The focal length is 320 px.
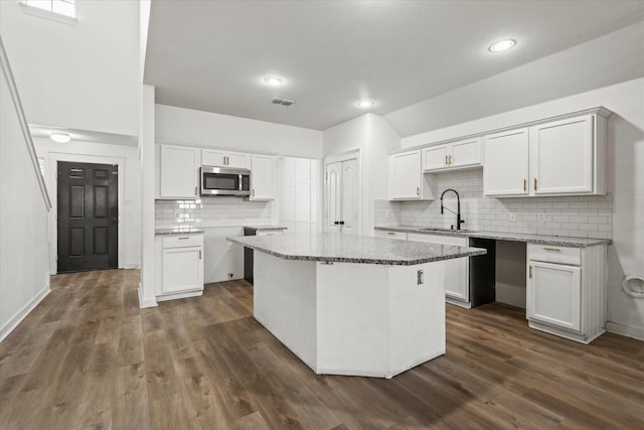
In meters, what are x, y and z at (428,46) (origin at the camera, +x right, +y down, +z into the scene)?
(0.96, -1.51, 2.90)

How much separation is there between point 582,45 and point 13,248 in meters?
5.67

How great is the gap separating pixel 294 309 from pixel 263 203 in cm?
322

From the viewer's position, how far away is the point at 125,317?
3.49 meters

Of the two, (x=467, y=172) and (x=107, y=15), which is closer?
(x=467, y=172)

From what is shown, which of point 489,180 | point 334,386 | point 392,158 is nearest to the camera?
point 334,386

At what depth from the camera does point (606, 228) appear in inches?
123

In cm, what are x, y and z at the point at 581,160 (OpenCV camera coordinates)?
(243, -51, 301)

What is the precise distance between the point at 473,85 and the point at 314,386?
3.57m

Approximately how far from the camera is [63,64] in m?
5.02

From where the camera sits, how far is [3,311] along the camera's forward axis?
296cm

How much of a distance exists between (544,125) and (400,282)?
2.40 meters

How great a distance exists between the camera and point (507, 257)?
12.9ft

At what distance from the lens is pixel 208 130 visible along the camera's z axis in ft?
16.1

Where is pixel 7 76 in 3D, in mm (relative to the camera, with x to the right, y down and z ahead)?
(-2924, -1291, 2992)

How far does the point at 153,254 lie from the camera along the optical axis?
3.96 meters

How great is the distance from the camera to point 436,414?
1.83 m

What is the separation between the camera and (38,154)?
18.6 ft

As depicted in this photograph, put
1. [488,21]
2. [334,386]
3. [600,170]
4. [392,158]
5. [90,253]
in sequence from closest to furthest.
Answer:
[334,386] → [488,21] → [600,170] → [392,158] → [90,253]

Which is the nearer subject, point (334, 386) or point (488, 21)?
point (334, 386)

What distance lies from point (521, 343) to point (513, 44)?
2626 mm

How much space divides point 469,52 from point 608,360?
9.23 feet

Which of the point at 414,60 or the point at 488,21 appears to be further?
the point at 414,60
